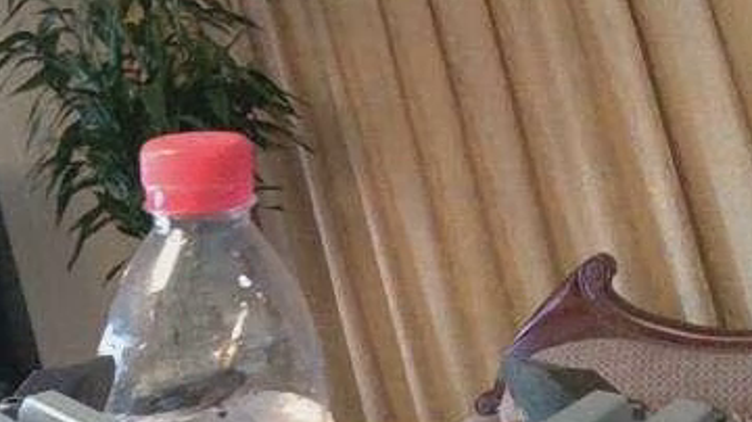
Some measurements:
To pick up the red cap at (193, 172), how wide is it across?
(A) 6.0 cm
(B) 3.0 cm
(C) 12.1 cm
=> (B) 3.0 cm
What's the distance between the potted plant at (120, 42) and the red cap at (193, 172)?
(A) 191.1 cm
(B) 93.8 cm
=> (A) 191.1 cm
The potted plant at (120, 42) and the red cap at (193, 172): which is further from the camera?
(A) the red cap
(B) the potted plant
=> (B) the potted plant
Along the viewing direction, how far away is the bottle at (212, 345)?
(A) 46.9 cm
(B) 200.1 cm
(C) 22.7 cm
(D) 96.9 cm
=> (C) 22.7 cm
